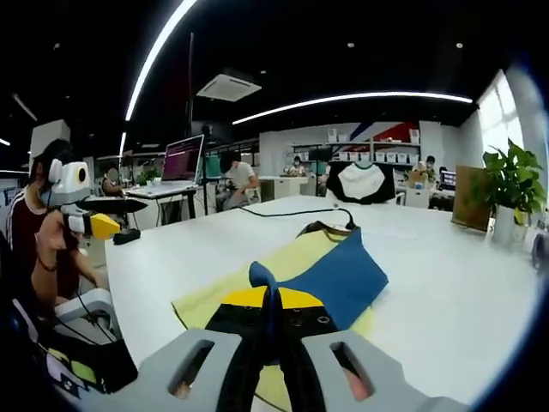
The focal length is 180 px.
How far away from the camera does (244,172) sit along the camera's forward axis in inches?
100.36

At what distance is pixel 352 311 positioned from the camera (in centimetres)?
18.3

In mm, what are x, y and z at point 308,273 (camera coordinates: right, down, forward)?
(61, 114, 286)

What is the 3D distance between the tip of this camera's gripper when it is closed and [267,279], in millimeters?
15

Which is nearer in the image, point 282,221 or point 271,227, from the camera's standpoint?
point 271,227

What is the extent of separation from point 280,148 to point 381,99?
11.974 feet

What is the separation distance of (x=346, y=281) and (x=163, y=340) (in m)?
0.264

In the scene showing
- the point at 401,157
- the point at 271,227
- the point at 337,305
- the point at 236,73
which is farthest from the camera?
the point at 401,157

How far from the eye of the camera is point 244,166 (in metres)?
2.547

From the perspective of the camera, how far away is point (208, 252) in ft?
1.262

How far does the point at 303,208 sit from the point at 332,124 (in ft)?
17.094

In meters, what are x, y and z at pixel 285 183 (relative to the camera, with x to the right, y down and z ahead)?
(0.262, -0.452, 3.664)

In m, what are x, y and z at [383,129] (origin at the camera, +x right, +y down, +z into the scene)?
(3.190, -2.184, 4.132)

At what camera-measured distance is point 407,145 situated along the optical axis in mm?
3606

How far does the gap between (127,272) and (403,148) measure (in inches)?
211.99

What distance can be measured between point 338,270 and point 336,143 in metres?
5.428

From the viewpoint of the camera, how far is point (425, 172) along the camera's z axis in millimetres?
2074

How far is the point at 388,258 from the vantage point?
32.0 cm

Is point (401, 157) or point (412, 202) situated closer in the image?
point (412, 202)

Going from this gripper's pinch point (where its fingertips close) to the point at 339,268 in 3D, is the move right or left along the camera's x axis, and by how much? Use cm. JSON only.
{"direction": "right", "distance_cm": 10.3}

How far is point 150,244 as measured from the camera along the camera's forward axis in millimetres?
405

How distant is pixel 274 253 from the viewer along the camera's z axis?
36.2 cm

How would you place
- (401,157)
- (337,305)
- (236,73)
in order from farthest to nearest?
1. (401,157)
2. (236,73)
3. (337,305)

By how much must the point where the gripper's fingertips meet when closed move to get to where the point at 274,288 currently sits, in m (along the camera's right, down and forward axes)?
(-0.010, 0.002, -0.012)

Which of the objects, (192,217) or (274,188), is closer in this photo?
(192,217)

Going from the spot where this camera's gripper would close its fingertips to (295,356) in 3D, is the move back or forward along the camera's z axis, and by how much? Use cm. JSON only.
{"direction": "back", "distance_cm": 8.2}

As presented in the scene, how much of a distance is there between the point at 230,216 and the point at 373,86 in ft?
12.370
